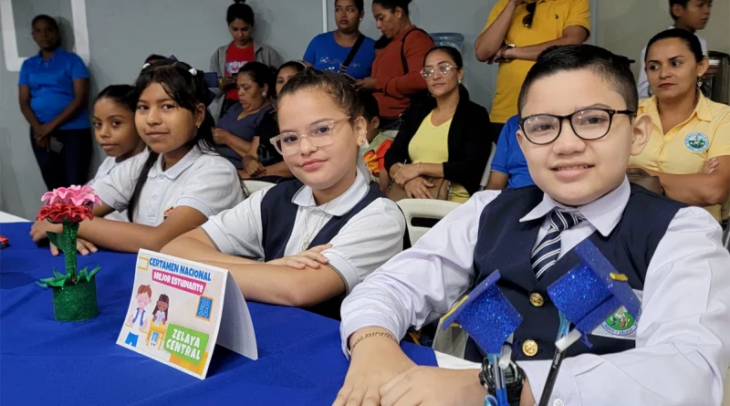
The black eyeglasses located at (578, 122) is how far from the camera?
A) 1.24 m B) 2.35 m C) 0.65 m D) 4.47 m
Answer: A)
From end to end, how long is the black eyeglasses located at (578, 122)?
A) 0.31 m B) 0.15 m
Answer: B)
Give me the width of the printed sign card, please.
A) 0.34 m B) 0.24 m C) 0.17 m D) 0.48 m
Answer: C)
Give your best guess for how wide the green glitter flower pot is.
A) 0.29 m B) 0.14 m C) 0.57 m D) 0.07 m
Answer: D)
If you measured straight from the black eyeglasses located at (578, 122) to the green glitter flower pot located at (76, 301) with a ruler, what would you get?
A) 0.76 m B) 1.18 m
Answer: A)
